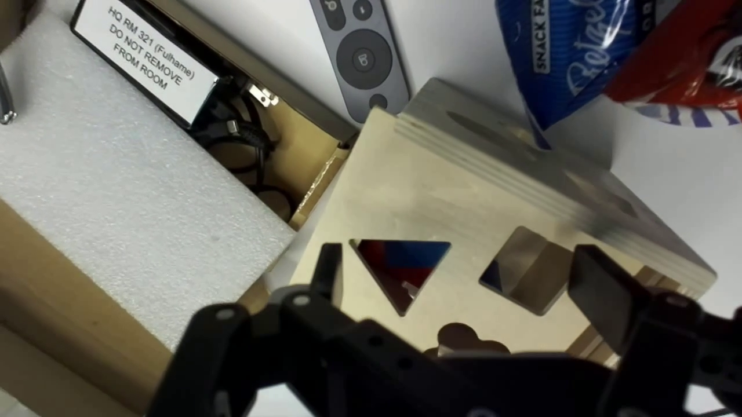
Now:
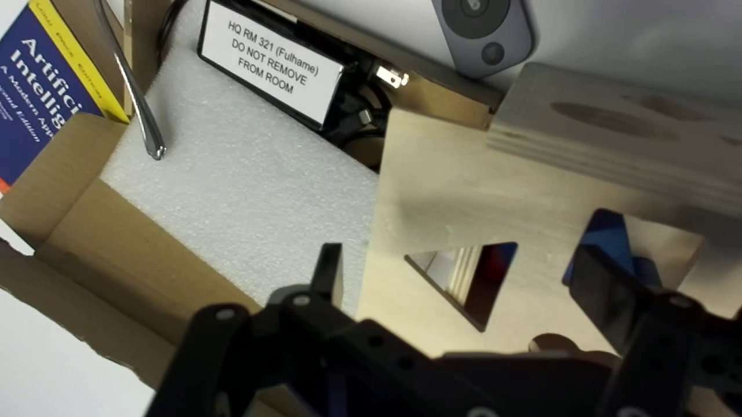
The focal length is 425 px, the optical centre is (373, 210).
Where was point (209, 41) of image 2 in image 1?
[85, 18]
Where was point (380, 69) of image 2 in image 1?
[253, 87]
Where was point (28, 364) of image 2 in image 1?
out of view
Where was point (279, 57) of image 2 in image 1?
[157, 53]
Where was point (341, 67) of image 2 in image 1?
[216, 78]
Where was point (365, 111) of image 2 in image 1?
[233, 121]
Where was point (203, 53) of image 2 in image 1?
[76, 28]
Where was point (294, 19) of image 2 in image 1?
[178, 23]
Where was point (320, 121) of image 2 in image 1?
[189, 121]
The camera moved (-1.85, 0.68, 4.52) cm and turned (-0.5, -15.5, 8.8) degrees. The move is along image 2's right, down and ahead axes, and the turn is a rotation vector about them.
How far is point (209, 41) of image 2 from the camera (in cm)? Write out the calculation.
In image 1: (85, 18)
Lens distortion: small
With the camera's turn undone = (85, 18) rotated by (0.5, 15.5, -8.8) degrees = (207, 72)
Parallax in y = 72 − 41 = 31 px
Pixels from centre = 72 − 210 = -138 px
Depth = (focal length × move down − pixels from centre × move ahead) ÷ parallax = (425 × 0.68 − (-138) × 4.52) ÷ 31 = (289 − (-623.76)) ÷ 31 = 912.76 ÷ 31 = 29.4 cm
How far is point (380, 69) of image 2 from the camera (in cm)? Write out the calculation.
In image 1: (253, 87)
Lens distortion: small
With the camera's turn undone = (253, 87) rotated by (0.5, 15.5, -8.8) degrees = (354, 99)
Parallax in y = 99 − 69 = 30 px
Pixels from centre = 99 − 210 = -111 px
Depth = (focal length × move down − pixels from centre × move ahead) ÷ parallax = (425 × 0.68 − (-111) × 4.52) ÷ 30 = (289 − (-501.72)) ÷ 30 = 790.72 ÷ 30 = 26.4 cm
